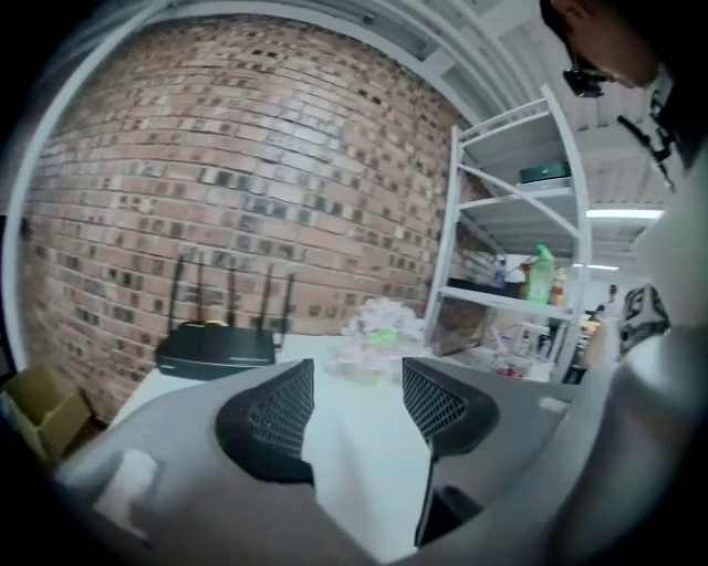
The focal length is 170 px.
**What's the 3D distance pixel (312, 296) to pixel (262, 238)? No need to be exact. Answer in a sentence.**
The distance from pixel (312, 296) to pixel (262, 238) is 25 centimeters.

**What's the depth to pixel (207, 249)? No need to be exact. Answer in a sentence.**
The estimated depth of pixel (207, 249) from the camera is 40 centimeters.

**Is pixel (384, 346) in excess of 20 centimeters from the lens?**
Yes.

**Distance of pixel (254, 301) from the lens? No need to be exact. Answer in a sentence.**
Seen from the camera, pixel (254, 301) lies at a depth of 47 centimeters.

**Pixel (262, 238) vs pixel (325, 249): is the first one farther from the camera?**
No.

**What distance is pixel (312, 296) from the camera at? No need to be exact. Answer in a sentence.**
Seen from the camera, pixel (312, 296) lies at a depth of 56 centimeters.

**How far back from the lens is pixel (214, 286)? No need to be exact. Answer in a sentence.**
The depth of pixel (214, 286) is 41 centimeters.

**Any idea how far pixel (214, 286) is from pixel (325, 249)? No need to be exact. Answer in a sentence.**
The distance from pixel (214, 286) to pixel (325, 249) is 38 centimeters.

